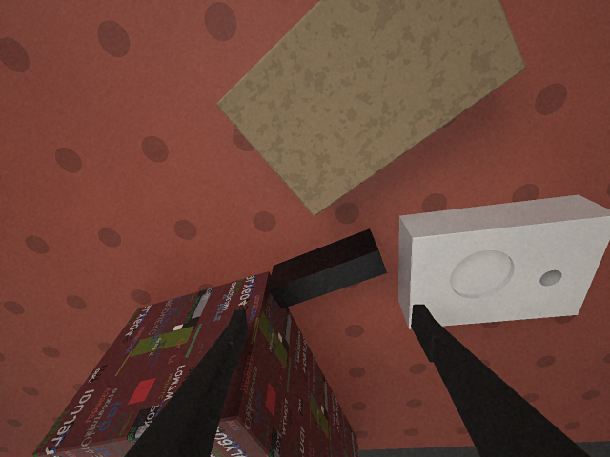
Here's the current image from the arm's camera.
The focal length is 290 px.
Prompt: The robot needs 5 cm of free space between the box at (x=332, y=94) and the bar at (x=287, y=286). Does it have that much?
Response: No.

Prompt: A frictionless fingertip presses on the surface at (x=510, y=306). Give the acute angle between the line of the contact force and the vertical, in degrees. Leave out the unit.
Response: 0

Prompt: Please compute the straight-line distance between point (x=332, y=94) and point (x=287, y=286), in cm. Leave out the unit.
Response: 10

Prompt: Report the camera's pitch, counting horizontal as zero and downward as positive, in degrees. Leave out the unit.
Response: 61

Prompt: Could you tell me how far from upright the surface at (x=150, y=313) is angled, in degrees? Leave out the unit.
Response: 0

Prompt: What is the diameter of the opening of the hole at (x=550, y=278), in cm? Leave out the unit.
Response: 1

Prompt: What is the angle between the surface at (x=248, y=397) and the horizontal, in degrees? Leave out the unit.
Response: 90

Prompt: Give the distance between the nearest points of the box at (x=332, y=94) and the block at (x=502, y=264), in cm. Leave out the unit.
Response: 4

